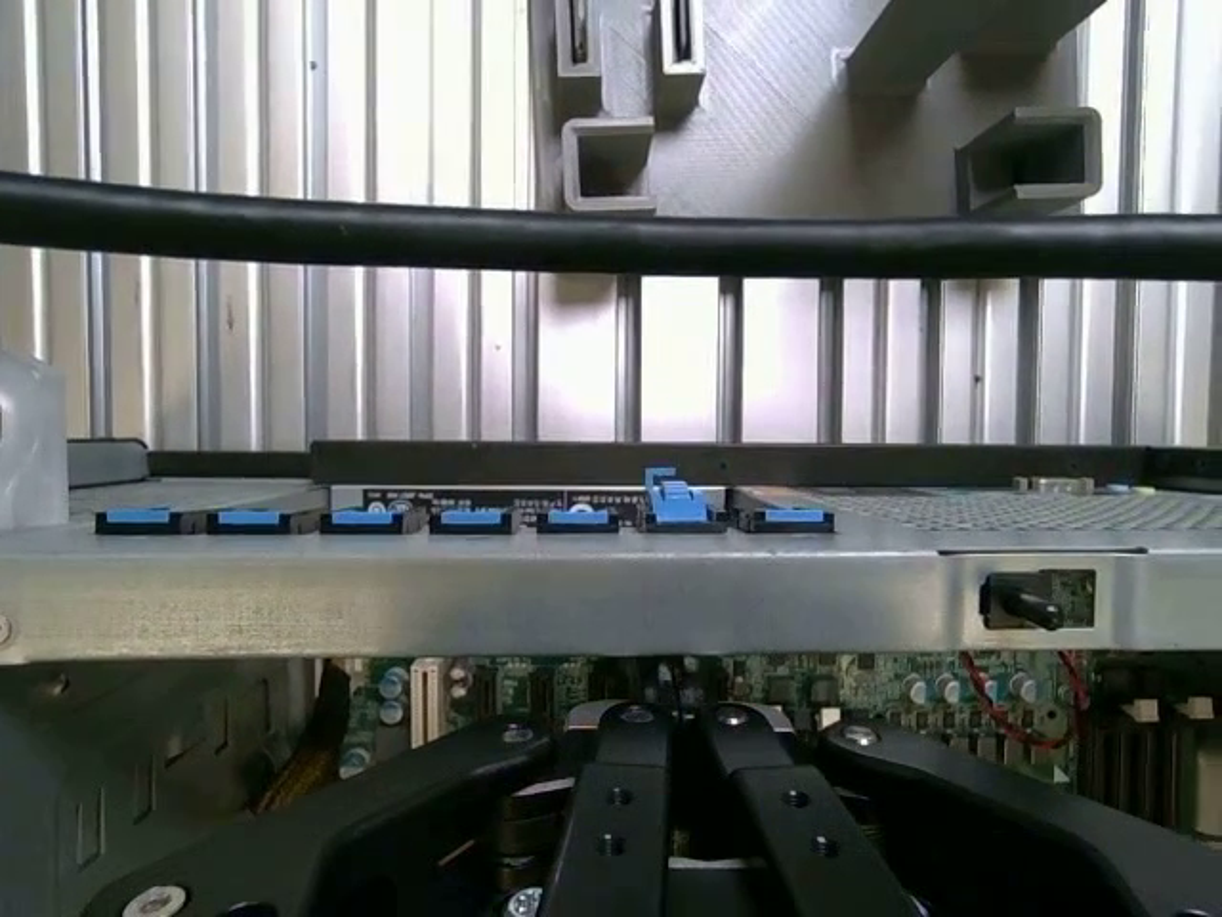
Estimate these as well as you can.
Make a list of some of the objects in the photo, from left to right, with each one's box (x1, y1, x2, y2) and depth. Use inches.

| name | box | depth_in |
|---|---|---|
| metal server chassis | [0, 443, 1222, 663] | 4.7 |
| blue and black clip | [95, 506, 206, 535] | 5.3 |
| blue and black clip | [206, 508, 321, 535] | 5.4 |
| blue and black clip | [321, 508, 426, 535] | 5.4 |
| green circuit board | [346, 651, 1077, 785] | 10.9 |
| blue and black clip | [430, 508, 519, 535] | 5.5 |
| blue and black clip | [537, 508, 621, 535] | 5.5 |
| blue and black clip | [642, 468, 727, 533] | 5.8 |
| blue and black clip | [737, 508, 836, 533] | 5.6 |
| red wire | [960, 651, 1088, 749] | 10.8 |
| black toggle switch | [981, 573, 1065, 630] | 4.7 |

